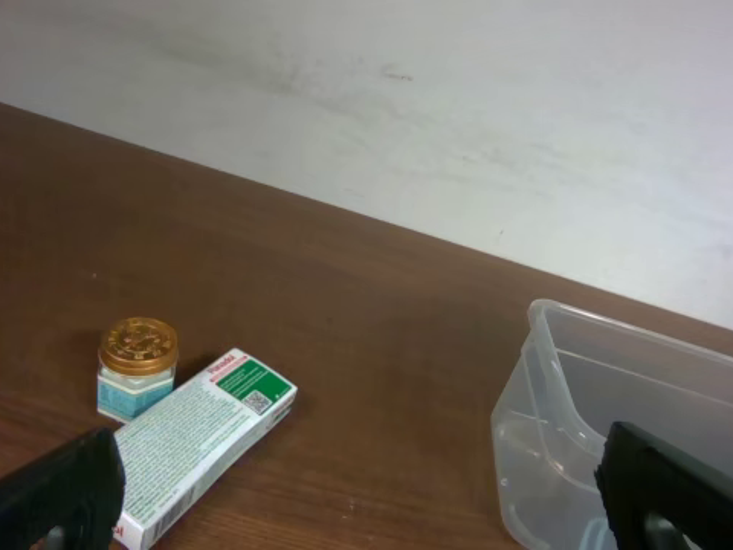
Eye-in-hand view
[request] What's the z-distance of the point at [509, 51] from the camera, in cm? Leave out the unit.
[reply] 53.7
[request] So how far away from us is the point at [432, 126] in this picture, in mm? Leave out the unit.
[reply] 582
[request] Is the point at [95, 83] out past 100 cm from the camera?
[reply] No.
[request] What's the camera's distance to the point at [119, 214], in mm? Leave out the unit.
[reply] 473
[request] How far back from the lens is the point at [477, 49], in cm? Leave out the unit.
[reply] 54.1
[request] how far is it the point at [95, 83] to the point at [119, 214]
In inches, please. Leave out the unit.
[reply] 9.4
